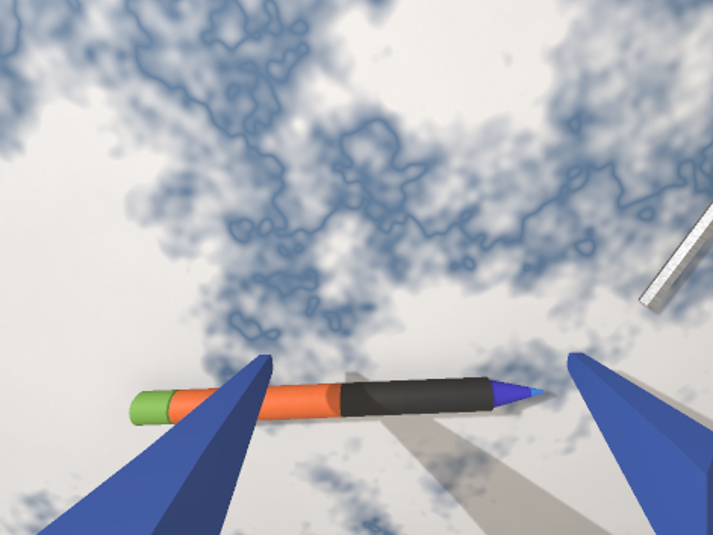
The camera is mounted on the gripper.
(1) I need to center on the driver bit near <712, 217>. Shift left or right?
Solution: Should be right.
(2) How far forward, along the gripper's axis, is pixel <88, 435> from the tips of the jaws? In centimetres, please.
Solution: 1.6 cm ahead.
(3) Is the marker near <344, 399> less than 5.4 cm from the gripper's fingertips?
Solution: yes
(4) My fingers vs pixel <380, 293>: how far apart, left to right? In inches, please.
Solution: From here, 0.5 in to the left.
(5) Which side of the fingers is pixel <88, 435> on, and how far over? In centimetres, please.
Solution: Around 12.5 cm to the left.
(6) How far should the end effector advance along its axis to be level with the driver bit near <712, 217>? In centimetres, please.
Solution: Around 1.6 cm to go.
